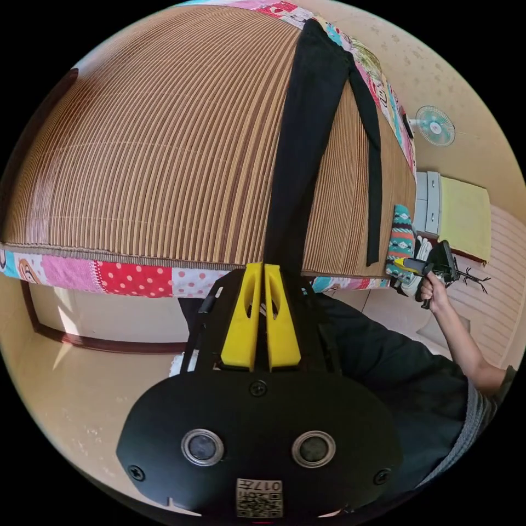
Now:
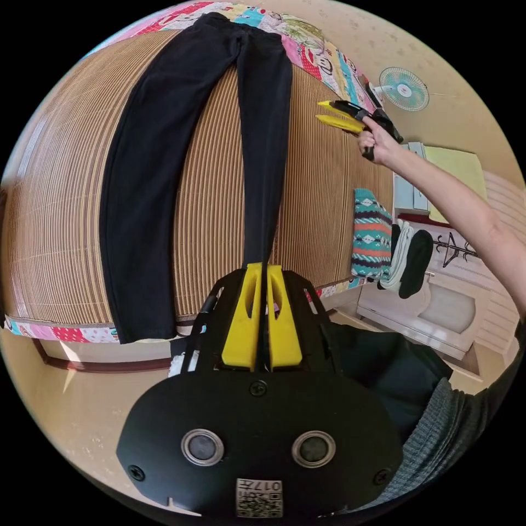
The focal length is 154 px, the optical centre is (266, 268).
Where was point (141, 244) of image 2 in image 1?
[301, 202]
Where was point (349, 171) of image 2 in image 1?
[393, 193]
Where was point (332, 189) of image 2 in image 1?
[384, 205]
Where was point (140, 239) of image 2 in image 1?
[301, 198]
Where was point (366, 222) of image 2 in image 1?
[400, 233]
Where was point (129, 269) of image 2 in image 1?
[287, 218]
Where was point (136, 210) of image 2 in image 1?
[302, 176]
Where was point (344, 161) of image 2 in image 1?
[391, 186]
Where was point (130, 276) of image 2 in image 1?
[285, 224]
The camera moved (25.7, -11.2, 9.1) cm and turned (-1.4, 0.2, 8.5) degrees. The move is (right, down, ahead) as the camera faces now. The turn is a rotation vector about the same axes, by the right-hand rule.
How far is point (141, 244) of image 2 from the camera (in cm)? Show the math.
Match in image 1: (301, 202)
Lens distortion: too large to triangulate
Estimated depth ≈ 20.4 cm
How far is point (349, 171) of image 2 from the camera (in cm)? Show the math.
Match in image 1: (393, 193)
Lens distortion: too large to triangulate
Estimated depth ≈ 46.1 cm
